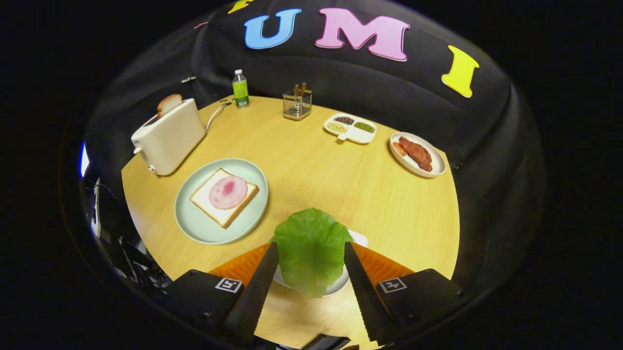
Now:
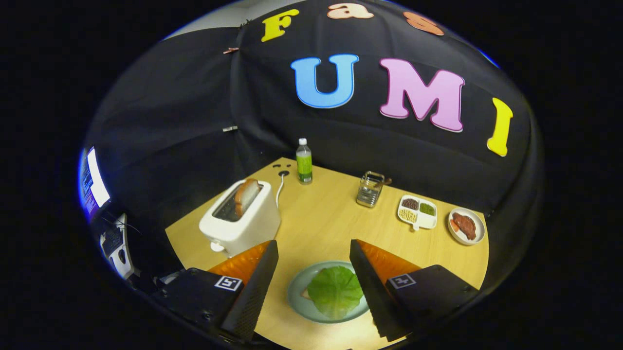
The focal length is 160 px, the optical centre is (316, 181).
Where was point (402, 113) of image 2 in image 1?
[337, 44]
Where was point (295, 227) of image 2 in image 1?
[218, 142]
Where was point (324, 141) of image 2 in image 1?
[267, 74]
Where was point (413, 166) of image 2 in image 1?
[353, 91]
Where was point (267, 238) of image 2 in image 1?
[186, 147]
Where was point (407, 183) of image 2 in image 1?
[349, 109]
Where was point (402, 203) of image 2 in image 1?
[334, 118]
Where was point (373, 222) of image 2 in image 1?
[295, 134]
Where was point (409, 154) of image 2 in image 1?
[347, 79]
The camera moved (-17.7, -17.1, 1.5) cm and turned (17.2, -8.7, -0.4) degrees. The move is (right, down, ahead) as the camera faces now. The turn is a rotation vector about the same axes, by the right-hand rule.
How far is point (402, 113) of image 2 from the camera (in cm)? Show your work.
Match in image 1: (337, 44)
Lens distortion: too large to triangulate
Estimated depth ≈ 49.6 cm
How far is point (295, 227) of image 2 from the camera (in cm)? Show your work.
Match in image 1: (218, 142)
Lens distortion: too large to triangulate
Estimated depth ≈ 47.3 cm
